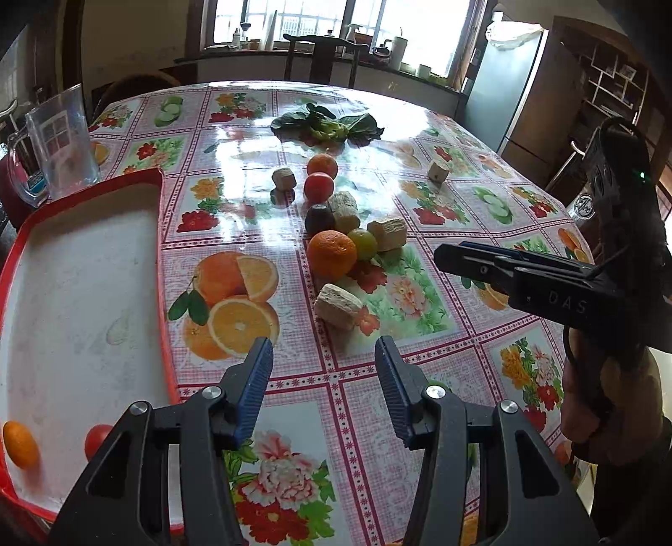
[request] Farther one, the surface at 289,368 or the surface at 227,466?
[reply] The more distant is the surface at 289,368.
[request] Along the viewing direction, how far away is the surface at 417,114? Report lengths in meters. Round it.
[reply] 0.49 metres from the camera.
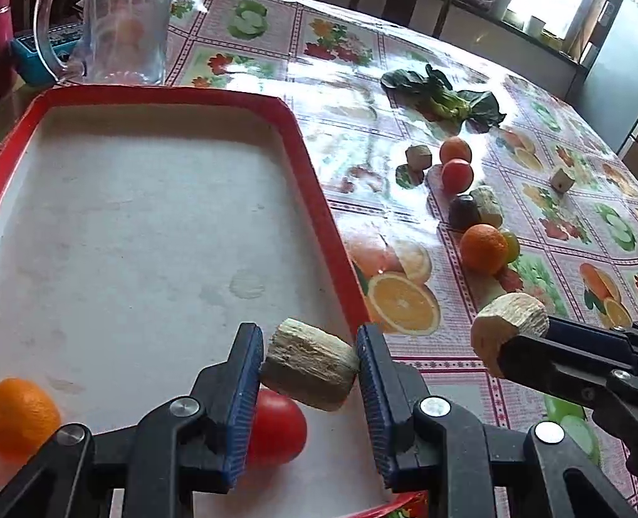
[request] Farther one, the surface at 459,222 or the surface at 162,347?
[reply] The more distant is the surface at 459,222.
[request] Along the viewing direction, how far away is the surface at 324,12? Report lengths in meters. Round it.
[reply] 0.48 metres from the camera.
